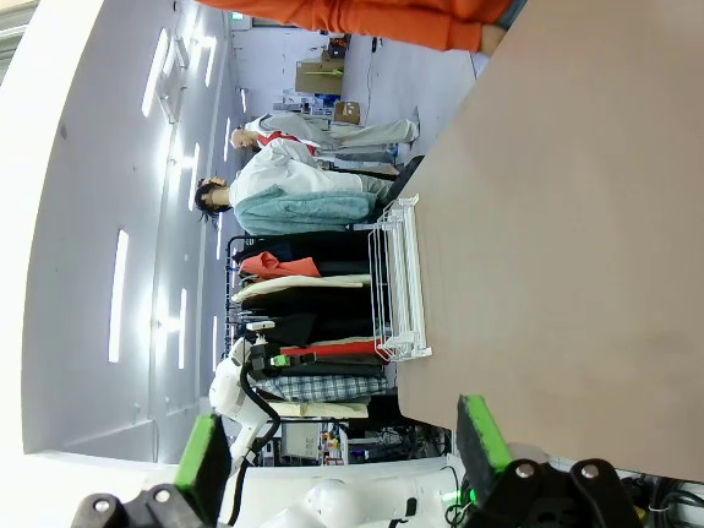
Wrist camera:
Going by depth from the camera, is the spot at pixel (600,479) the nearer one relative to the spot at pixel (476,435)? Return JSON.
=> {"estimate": true}
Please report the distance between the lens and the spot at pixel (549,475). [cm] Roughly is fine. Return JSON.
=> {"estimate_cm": 9}
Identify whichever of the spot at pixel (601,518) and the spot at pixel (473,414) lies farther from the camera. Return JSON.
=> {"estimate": "spot at pixel (473,414)"}
